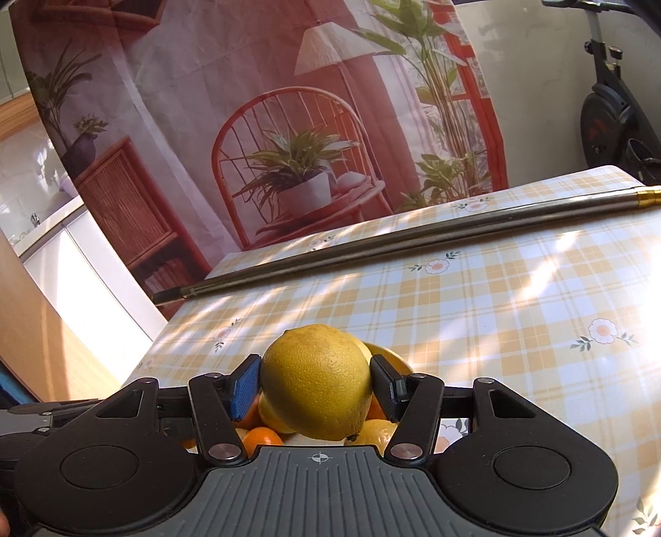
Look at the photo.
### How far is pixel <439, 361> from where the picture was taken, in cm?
25.7 centimetres

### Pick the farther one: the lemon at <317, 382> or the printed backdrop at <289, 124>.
the printed backdrop

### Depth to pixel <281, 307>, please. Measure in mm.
446 millimetres

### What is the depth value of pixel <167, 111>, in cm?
59.7 centimetres

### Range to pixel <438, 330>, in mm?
286 millimetres

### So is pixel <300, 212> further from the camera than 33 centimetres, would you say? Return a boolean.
true

